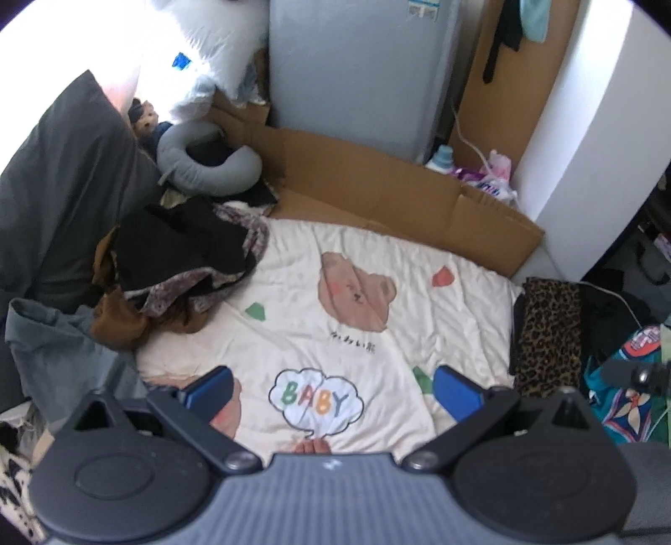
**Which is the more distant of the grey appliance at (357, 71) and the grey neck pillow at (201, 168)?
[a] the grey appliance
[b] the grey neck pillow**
b

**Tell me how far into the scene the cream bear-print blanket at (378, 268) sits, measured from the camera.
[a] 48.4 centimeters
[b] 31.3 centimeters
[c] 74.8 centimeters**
c

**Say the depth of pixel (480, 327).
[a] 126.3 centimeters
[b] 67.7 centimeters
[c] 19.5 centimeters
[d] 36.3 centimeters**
b

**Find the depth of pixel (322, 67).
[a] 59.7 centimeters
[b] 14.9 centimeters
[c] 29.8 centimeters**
a

